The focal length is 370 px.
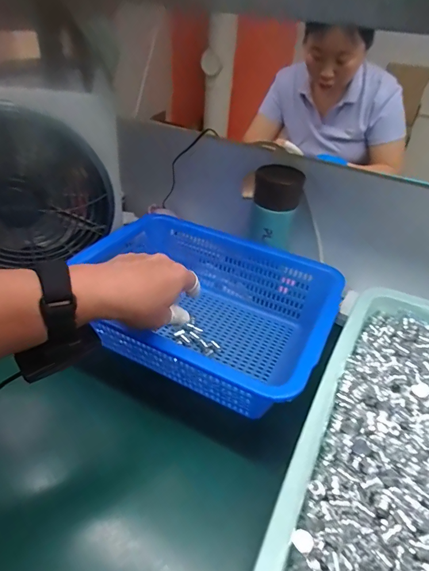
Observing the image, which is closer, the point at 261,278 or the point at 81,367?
the point at 81,367

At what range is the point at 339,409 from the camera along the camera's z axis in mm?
358

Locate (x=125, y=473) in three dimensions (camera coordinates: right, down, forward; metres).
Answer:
(-0.127, 0.269, 0.527)

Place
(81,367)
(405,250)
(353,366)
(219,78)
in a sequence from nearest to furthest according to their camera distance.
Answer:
(353,366) → (81,367) → (405,250) → (219,78)

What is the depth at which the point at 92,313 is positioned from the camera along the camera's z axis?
316 mm

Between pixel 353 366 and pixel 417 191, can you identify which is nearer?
pixel 353 366

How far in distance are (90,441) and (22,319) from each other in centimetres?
29.4

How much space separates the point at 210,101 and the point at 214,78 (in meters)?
0.158

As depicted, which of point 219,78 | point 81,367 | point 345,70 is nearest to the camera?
point 81,367

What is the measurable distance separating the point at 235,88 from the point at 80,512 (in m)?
2.146

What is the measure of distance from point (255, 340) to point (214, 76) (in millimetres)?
2067

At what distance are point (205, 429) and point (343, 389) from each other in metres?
0.263

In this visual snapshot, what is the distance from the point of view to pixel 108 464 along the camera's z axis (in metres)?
0.520

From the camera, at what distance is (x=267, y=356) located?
1.770 feet

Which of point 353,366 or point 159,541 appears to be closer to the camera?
point 353,366

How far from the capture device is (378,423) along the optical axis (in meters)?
0.352

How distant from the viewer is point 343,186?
1.846 ft

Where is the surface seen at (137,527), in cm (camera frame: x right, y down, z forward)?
(-10.8, 34.1, 51.9)

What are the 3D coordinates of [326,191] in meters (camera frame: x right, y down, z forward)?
(0.173, -0.146, 0.566)

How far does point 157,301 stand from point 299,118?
102.8 cm

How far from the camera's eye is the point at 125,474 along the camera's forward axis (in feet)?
1.729

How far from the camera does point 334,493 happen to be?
0.304 metres

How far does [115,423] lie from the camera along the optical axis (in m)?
0.519
